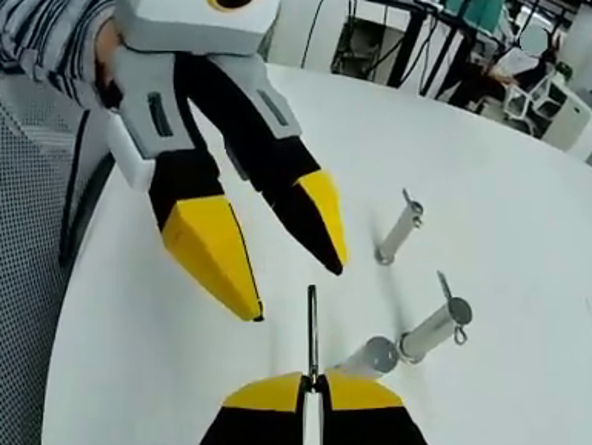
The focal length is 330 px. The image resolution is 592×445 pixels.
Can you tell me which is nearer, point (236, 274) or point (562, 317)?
point (236, 274)

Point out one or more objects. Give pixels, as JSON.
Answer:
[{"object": "thin cotter pin", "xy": [311, 322]}]

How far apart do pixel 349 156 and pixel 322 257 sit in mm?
231

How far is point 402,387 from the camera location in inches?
7.69

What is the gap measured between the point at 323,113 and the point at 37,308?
1.269ft

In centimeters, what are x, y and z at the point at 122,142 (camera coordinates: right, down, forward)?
(-6.6, -3.1, 10.9)

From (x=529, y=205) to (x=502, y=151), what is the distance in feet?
0.47

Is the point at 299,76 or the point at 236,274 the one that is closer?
the point at 236,274

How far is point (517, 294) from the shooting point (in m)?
0.28

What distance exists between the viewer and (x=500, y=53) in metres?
1.86

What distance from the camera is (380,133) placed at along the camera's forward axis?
413mm

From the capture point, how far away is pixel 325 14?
1630 millimetres

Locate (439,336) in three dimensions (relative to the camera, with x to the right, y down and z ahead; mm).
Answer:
(88, 70, 178)

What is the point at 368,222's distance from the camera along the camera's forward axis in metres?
0.29

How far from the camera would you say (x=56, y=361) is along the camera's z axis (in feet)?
0.50

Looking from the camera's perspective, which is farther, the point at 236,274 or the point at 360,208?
the point at 360,208

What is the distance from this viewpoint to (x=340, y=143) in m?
0.37

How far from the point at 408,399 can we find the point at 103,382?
19.9cm
